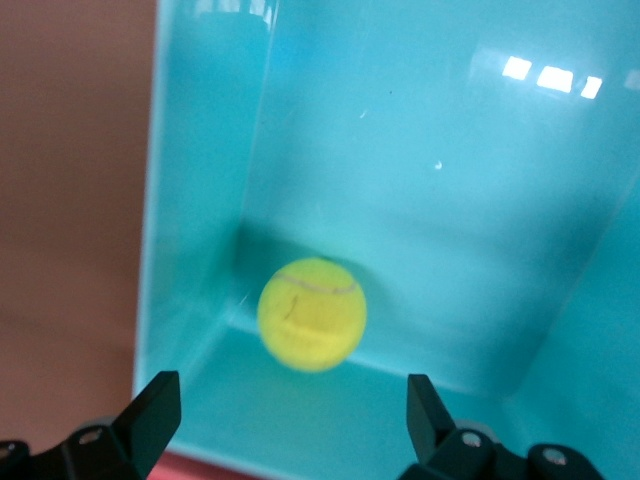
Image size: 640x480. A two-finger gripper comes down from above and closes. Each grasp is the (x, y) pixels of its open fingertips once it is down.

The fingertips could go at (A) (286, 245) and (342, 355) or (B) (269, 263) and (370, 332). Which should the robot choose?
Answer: B

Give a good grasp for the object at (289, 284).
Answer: [[248, 294], [378, 325]]

